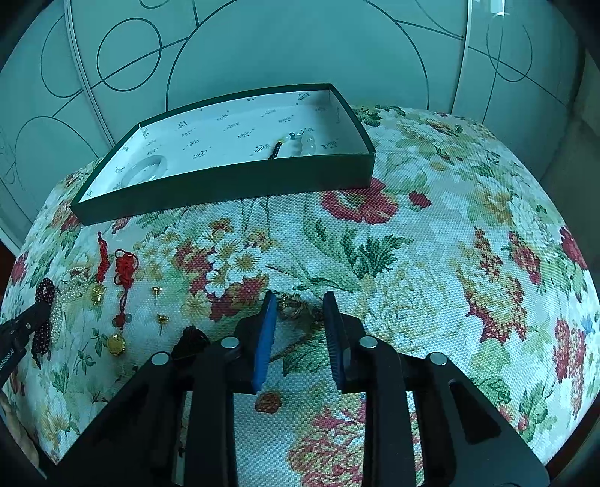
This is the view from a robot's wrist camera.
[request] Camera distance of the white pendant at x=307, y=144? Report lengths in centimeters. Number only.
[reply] 21.7
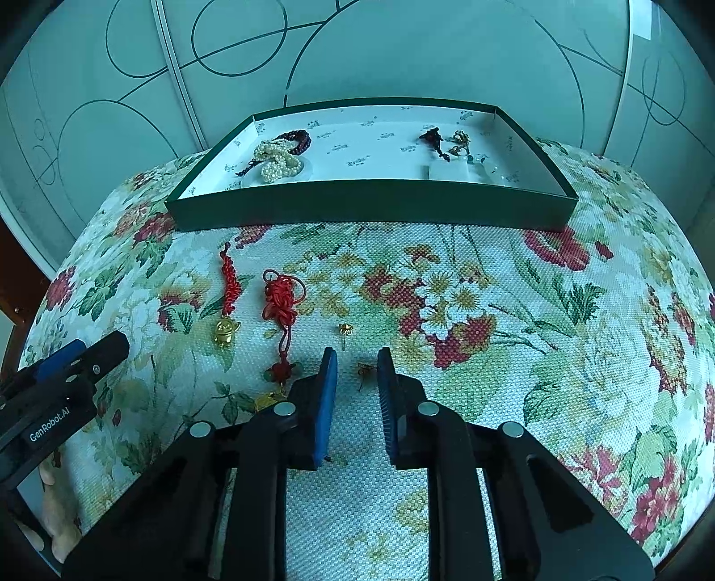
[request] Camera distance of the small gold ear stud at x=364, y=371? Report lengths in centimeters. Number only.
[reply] 12.9
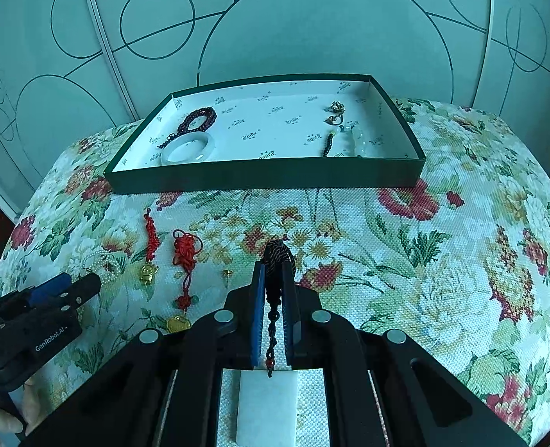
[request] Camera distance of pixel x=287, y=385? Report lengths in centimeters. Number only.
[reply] 12.3
